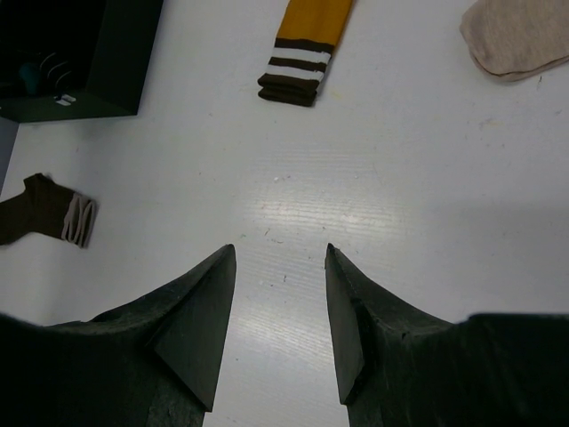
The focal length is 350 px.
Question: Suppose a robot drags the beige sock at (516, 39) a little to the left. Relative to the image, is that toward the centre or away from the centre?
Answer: toward the centre

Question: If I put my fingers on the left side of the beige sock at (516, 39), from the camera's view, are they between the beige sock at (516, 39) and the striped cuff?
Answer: yes

